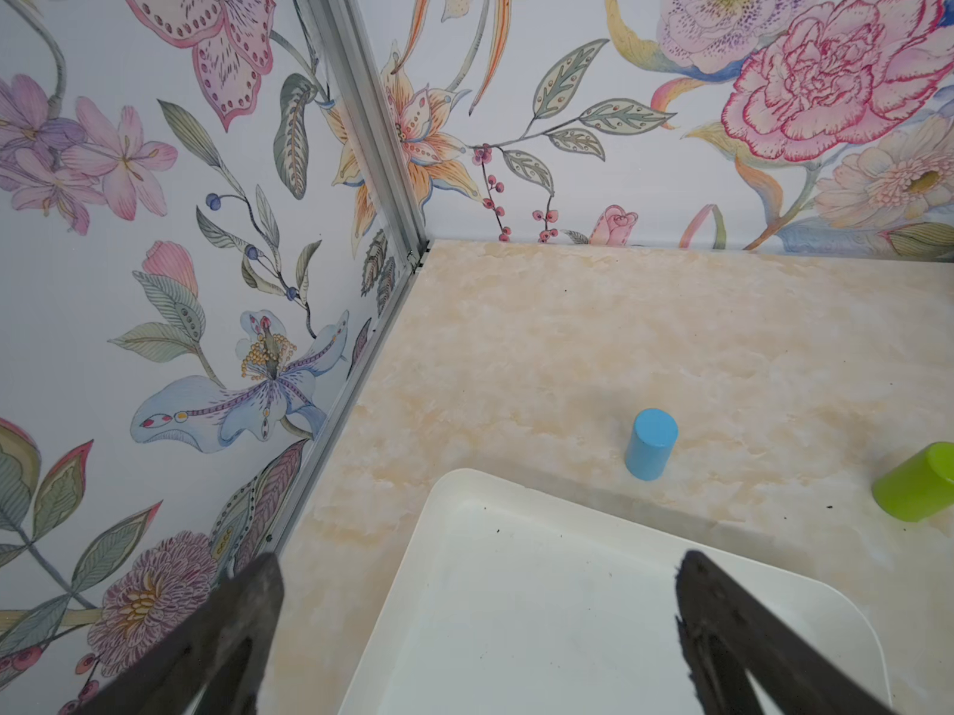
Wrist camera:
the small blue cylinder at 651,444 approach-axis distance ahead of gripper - 16.1 centimetres.
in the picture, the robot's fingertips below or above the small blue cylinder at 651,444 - Below.
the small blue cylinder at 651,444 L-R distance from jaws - 11.9 centimetres right.
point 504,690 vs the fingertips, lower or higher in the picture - Lower.
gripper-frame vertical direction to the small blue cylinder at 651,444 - Down.
